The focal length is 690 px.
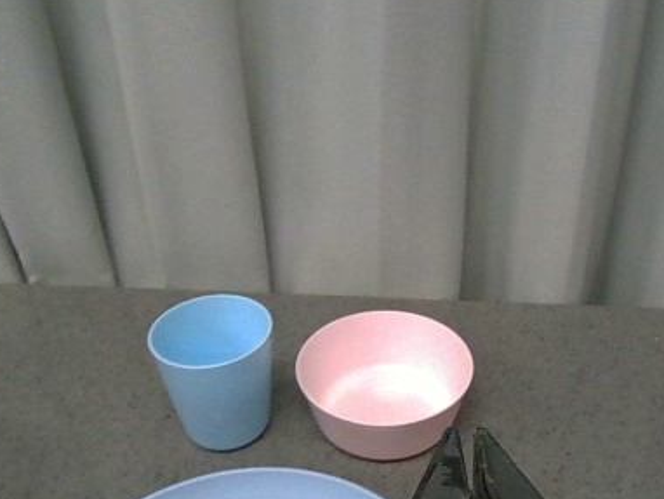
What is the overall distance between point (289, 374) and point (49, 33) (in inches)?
12.38

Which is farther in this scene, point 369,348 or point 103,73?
point 103,73

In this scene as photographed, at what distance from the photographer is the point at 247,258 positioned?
625 mm

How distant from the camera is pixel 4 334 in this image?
0.599 meters

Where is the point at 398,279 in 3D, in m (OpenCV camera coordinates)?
(0.060, 0.027, 0.615)

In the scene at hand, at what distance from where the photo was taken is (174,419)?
496mm

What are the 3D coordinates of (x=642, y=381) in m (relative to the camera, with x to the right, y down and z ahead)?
(0.237, 0.101, 0.505)

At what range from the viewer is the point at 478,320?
23.01 inches

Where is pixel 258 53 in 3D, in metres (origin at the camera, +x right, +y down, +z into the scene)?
(-0.055, -0.150, 0.545)

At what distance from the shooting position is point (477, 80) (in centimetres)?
54.6

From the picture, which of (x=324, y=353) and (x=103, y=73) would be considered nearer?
(x=324, y=353)

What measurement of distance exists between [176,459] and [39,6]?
13.54 inches

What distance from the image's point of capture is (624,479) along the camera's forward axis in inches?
16.60

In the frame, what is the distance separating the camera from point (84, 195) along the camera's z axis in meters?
0.617

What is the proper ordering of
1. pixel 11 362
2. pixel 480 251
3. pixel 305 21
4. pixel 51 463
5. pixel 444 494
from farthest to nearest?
pixel 480 251 → pixel 11 362 → pixel 305 21 → pixel 51 463 → pixel 444 494

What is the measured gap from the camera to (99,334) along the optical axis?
0.591m

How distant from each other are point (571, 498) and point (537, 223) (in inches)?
9.59

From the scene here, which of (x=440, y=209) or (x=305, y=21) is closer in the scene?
(x=305, y=21)

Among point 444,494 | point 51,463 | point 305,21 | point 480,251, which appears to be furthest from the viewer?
point 480,251

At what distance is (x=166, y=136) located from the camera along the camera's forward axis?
22.04 inches

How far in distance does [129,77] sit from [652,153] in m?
0.417

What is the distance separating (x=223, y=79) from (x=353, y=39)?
10.4cm

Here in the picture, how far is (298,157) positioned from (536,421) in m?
0.280
